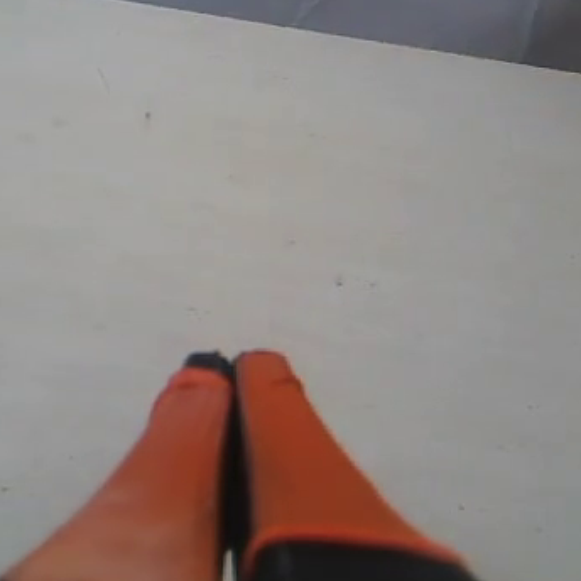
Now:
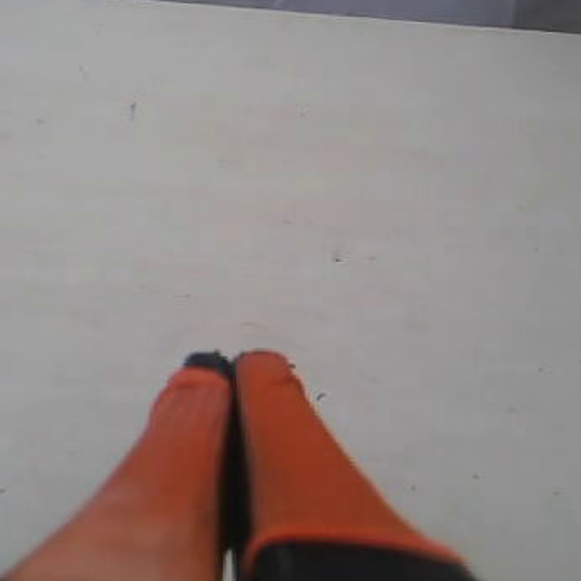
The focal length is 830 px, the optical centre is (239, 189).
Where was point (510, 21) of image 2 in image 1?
[523, 56]
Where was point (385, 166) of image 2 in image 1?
[392, 193]
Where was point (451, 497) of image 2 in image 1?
[438, 527]
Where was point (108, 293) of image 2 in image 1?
[115, 300]
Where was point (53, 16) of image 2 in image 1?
[74, 17]
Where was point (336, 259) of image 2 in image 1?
[339, 283]
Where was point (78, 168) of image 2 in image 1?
[92, 172]
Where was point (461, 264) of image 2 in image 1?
[460, 297]
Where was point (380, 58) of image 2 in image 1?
[393, 84]
